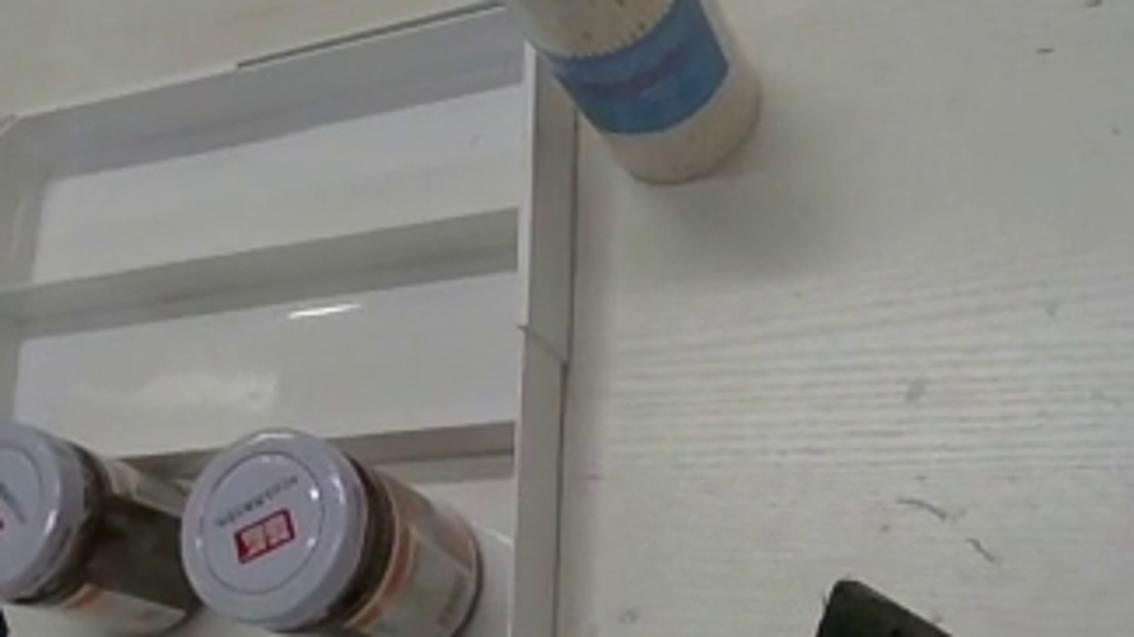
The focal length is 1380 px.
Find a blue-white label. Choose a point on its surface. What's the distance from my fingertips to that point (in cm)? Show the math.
Where the fingertips would meet: at (404, 615), depth ~ 14.9 cm
Blue-white label: at (645, 89), depth ~ 44.4 cm
Ahead = object depth - fingertip depth = 44.4 - 14.9 = 29.5 cm
Right of the fingertips ~ 6.6 cm
Down from the fingertips ~ -13.7 cm
Straight-line distance = sqrt(ahead**2 + right**2 + down**2) = sqrt(29.5**2 + 6.6**2 + (-13.7)**2) = 33.2 cm
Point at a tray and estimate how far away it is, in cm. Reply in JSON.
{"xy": [316, 239], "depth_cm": 52.9}
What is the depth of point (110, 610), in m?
0.502
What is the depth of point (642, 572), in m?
0.467
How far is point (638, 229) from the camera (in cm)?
50.4
